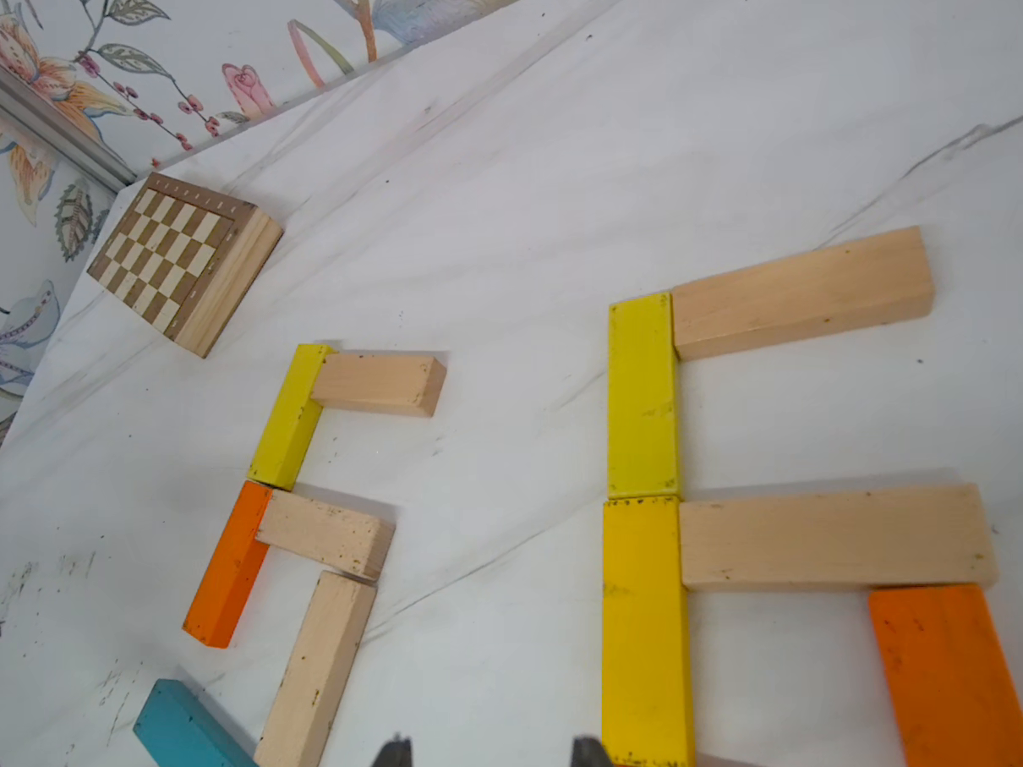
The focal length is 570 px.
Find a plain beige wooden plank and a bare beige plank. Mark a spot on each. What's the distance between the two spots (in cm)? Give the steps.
Plain beige wooden plank: pixel (856, 285), depth: about 21.5 cm
Bare beige plank: pixel (298, 725), depth: about 27.0 cm
Offset in the image plane: about 29.2 cm
Depth offset = 27.0 - 21.5 = 5.5 cm
Total distance = sqrt(offset in the image plane^2 + depth offset^2) = sqrt(29.2^2 + 5.5^2) = 29.7 cm
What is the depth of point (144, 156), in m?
0.705
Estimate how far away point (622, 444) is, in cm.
23.9
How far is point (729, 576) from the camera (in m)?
0.201
